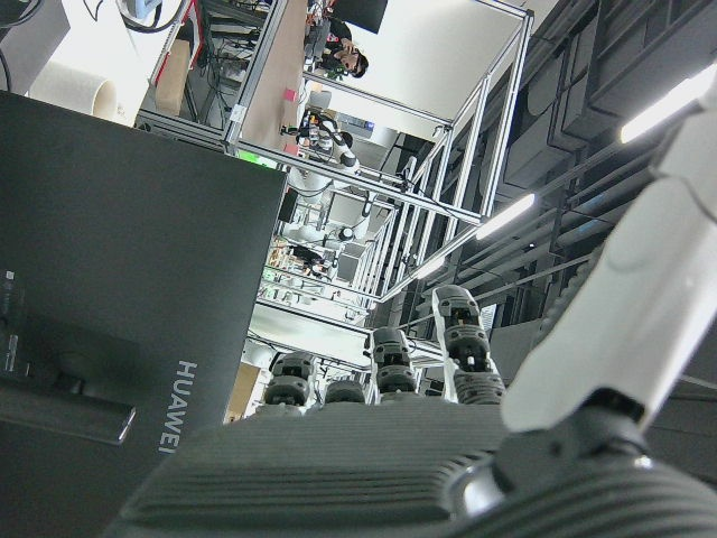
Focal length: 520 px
farther from lens, point x=129, y=74 or point x=191, y=277: Point x=129, y=74.
real distance point x=191, y=277 to point x=138, y=419: 6.5 inches.
sensor-to-point x=677, y=365 distance: 3.1 inches.
